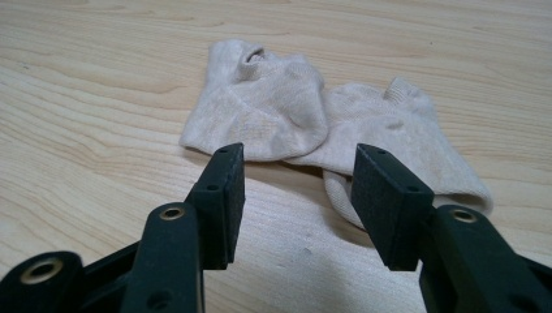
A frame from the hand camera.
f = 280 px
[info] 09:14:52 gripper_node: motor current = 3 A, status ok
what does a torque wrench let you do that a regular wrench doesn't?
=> it lets you tighten a bolt or nut to a specific torque so it isn't too loose or too tight.
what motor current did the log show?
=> the log showed a motor current of 3 A.
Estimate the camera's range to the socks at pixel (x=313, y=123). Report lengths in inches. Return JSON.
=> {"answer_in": 5.6}
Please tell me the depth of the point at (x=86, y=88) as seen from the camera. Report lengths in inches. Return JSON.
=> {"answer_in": 8.3}
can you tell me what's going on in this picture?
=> a pair of pale beige socks is lying crumpled on a light surface with a wood grain pattern. two black gripper fingers reach in from the bottom of the view, open and pointing toward the socks.
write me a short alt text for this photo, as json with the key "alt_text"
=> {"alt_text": "two pale beige socks lying on a light wood surface in front of black gripper fingers"}
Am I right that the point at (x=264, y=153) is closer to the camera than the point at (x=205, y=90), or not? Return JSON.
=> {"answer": true}
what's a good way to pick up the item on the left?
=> pinch a fold of the sock's fabric between the fingers and lift it gently, since it's soft and will change shape.
